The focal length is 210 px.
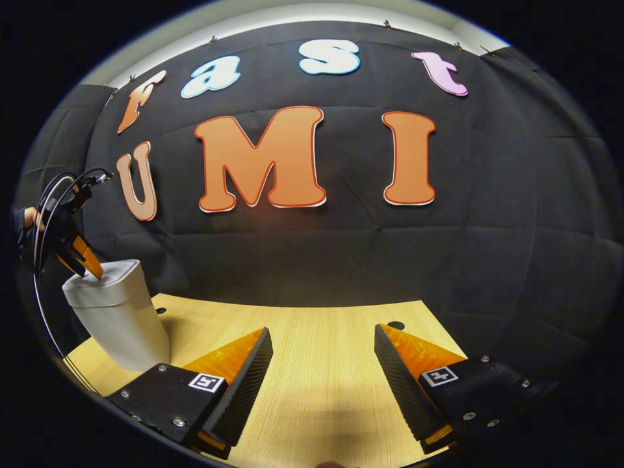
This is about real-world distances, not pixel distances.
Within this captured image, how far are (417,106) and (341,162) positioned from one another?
325 millimetres

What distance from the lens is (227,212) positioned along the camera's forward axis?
548 millimetres

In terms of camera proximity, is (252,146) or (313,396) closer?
(313,396)

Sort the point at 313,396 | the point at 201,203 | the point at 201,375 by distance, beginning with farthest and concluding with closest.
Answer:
the point at 201,203 → the point at 313,396 → the point at 201,375

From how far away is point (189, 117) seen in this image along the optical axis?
466 millimetres

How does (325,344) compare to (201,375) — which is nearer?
(201,375)

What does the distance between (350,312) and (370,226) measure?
1.052 ft

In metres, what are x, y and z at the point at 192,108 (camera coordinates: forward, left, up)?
(0.458, 0.377, 0.455)

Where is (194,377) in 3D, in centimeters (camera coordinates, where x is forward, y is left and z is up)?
(6.2, 5.5, -7.5)

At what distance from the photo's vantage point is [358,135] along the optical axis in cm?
47.8

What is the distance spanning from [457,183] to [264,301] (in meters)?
0.760

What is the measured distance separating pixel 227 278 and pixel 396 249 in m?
0.542

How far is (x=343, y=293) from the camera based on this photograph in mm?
631

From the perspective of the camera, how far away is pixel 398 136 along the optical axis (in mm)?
473

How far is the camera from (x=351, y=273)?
23.81 inches

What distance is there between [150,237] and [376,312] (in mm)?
836

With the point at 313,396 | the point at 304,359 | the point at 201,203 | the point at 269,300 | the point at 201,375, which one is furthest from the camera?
the point at 269,300

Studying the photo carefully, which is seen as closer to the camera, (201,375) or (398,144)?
(201,375)

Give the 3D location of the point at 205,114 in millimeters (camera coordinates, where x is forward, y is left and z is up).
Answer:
(464, 321, 411)

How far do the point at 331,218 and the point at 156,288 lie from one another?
77.5 centimetres

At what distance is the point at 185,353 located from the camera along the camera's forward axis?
0.384 metres

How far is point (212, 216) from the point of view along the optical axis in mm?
553

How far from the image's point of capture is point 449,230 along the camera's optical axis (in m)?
0.547
